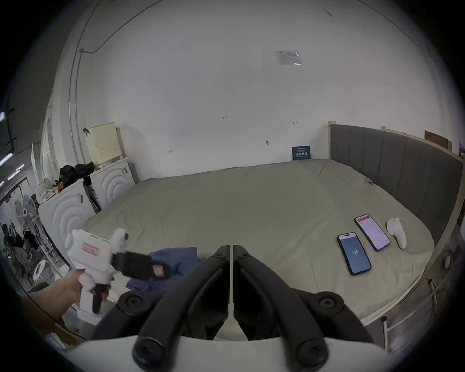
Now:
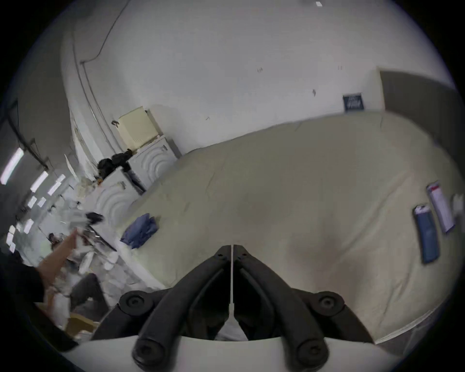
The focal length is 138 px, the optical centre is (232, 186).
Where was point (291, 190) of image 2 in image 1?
[230, 226]
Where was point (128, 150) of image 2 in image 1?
[91, 163]
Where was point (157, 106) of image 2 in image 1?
[127, 127]
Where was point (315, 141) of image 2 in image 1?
[258, 186]
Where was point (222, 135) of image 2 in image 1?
[180, 170]
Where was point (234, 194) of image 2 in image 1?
[183, 225]
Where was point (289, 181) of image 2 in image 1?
[229, 219]
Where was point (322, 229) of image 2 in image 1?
[251, 255]
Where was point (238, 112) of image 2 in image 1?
[198, 151]
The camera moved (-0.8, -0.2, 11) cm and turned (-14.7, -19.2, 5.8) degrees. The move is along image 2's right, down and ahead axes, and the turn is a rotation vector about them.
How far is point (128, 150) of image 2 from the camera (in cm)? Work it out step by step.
Same point in image 1: (91, 163)
Lens distortion: too large to triangulate
Depth: about 132.3 cm
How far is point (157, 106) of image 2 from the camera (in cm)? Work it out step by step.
Same point in image 1: (127, 127)
Lens distortion: too large to triangulate
Depth: about 131.1 cm
